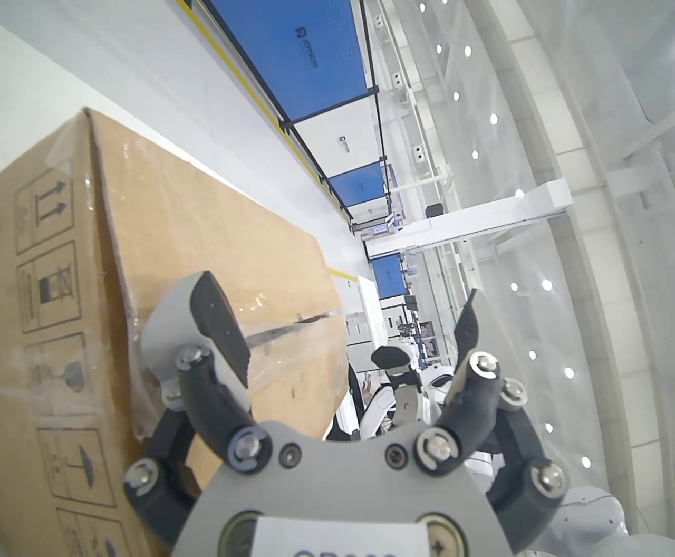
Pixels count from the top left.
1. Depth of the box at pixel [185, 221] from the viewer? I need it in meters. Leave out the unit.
0.14
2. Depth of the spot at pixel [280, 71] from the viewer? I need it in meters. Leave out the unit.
2.30
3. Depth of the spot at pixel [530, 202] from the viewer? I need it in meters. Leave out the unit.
5.68
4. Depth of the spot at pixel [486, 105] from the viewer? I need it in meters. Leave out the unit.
6.08
